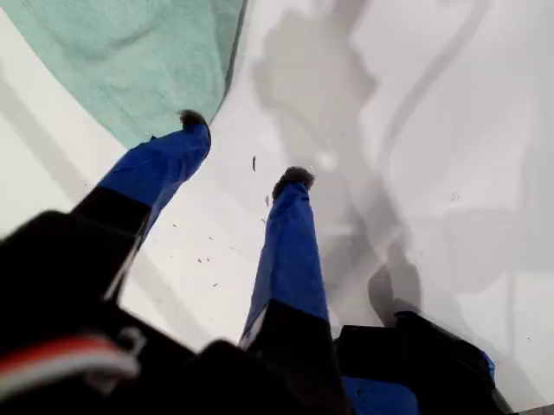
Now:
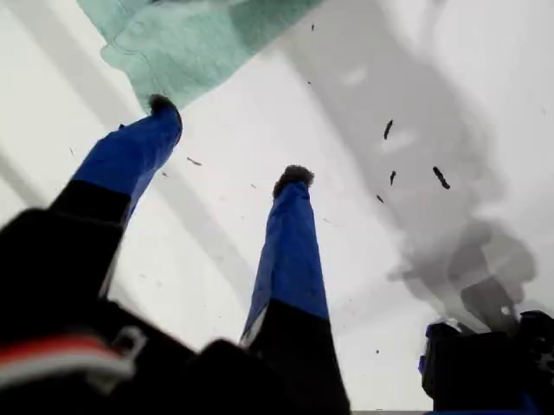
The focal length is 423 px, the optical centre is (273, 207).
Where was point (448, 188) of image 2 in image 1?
hidden
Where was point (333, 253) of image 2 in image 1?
[231, 266]
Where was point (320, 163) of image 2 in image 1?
[208, 187]
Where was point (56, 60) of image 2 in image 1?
[20, 138]
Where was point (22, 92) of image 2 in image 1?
out of view
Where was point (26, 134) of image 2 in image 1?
out of view
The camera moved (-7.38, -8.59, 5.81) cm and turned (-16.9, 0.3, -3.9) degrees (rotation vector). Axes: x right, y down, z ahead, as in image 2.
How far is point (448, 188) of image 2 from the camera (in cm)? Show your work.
In image 1: hidden, so can't triangulate
Estimated depth ≈ 22.1 cm
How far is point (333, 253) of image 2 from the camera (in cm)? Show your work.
In image 1: (231, 266)
Lens distortion: small
With the camera's turn undone = (231, 266) rotated by (16.9, -0.3, 3.9) degrees = (229, 137)
Parallax in y = 137 − 253 = -116 px
Pixels from centre = 137 − 207 = -70 px
Depth = (focal length × move down − pixels from centre × move ahead) / parallax = (423 × (-8.59) − (-70) × 5.81) / (-116) = (-3633.57 − (-406.7)) / (-116) = -3226.87 / (-116) = 27.8 cm
